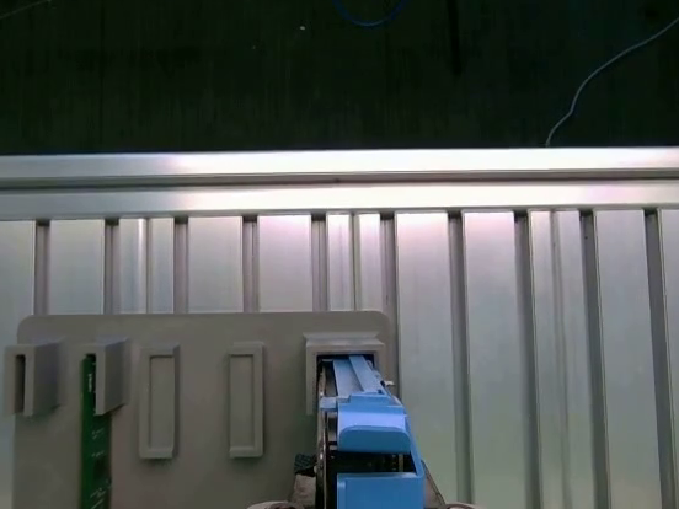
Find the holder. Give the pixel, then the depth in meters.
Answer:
(203, 330), 0.266 meters

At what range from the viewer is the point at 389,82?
3.650 feet

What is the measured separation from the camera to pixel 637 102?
114.4cm

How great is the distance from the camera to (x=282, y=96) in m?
1.099

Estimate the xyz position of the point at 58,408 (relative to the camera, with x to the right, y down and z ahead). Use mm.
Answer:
(-154, 85, 260)

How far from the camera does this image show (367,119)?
1.103 m

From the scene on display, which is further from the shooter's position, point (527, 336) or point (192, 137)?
point (192, 137)

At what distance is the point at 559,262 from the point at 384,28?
0.984 m

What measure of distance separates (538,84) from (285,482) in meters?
1.125

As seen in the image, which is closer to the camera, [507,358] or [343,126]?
[507,358]

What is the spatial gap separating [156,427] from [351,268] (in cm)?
13.6

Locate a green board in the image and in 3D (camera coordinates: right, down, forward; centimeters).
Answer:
(92, 453), at (-12.6, 10.2, 24.4)

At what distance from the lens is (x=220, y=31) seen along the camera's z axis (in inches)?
43.51

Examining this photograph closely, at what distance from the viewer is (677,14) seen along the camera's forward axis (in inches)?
45.88

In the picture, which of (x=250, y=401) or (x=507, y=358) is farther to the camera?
(x=507, y=358)

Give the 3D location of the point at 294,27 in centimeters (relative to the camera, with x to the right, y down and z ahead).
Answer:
(-10.3, -51.8, 111.2)

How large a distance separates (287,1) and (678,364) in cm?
109.9

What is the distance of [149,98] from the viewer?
1087 mm

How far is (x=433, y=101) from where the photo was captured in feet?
3.657
